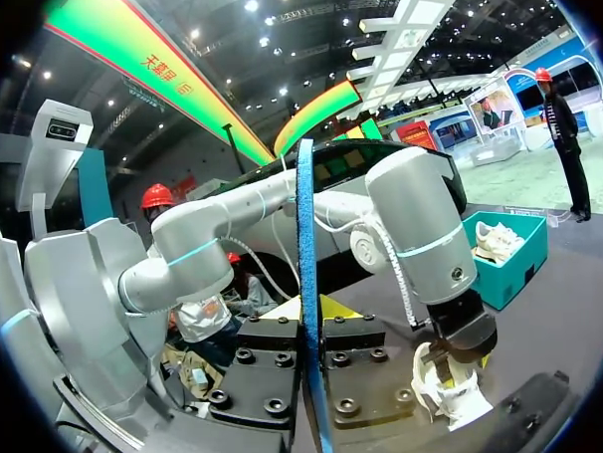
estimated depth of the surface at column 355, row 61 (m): 5.2
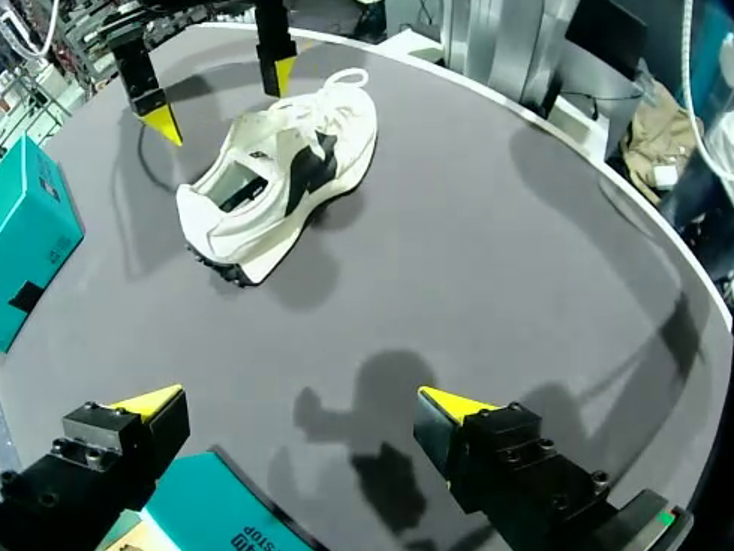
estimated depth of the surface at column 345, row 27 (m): 1.9
